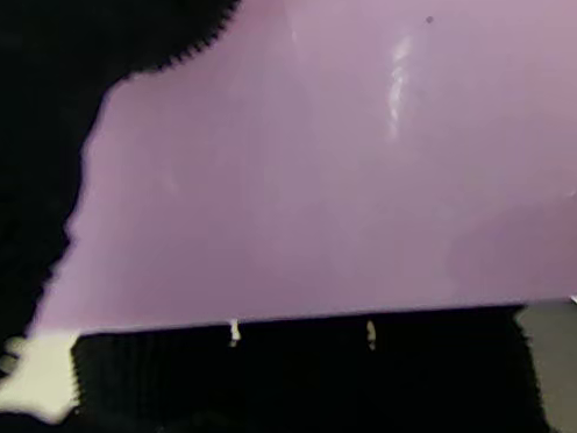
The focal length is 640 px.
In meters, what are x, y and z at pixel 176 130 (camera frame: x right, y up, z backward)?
(-0.016, 0.013, -0.093)

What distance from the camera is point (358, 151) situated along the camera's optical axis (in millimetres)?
95

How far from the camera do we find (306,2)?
0.093 metres

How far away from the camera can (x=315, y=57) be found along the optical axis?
9.3 centimetres

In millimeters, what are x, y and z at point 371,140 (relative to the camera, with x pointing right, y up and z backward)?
(13, 12, -95)

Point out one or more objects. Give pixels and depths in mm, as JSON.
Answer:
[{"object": "box", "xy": [413, 92], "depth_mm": 94}]

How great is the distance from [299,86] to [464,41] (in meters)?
0.026

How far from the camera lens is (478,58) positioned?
0.094m

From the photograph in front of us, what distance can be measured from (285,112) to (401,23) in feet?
0.073

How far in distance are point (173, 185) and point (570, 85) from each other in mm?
62

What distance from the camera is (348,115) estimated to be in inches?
3.72

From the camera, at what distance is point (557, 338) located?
1.539 feet

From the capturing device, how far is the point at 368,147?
95mm

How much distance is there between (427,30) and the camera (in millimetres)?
94
